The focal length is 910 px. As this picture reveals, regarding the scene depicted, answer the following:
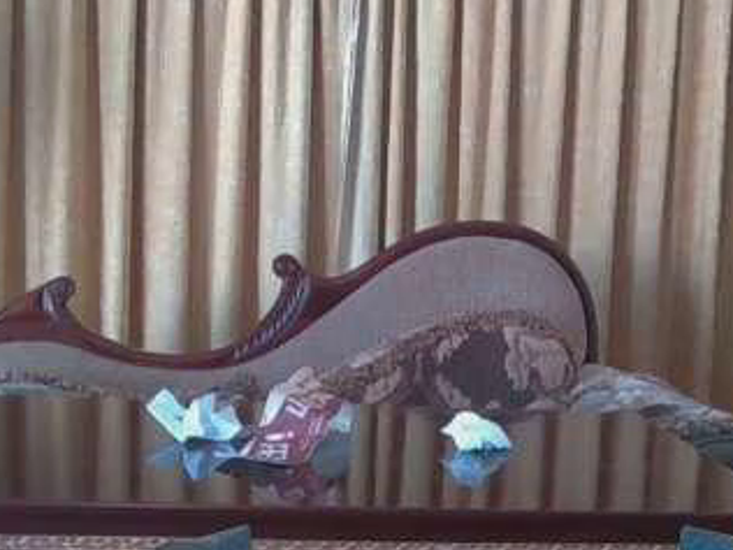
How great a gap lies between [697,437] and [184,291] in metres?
1.766

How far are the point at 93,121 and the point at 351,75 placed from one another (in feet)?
2.615

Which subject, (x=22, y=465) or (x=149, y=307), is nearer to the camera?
(x=22, y=465)

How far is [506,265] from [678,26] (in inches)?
46.93

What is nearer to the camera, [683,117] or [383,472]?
[383,472]

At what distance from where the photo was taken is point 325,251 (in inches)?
113.46

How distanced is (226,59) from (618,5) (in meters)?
1.242

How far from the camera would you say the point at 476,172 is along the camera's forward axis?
2.922 meters

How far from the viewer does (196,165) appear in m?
2.859

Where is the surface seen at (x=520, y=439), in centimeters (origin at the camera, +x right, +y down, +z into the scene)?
(16.9, 18.0, 97.6)

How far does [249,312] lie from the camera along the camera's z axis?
113.15 inches

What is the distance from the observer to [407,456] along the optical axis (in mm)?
881

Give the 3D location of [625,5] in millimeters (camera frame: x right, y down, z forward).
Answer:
(828, -858, 2909)

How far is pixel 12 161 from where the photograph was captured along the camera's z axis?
2.842 meters

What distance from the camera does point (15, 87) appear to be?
9.291 feet

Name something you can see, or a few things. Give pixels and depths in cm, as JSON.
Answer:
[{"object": "wrapper", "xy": [295, 425], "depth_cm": 88.5}, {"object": "paper", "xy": [191, 421], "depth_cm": 91.5}]

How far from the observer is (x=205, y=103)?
286.4 cm

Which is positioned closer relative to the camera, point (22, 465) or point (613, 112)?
point (22, 465)
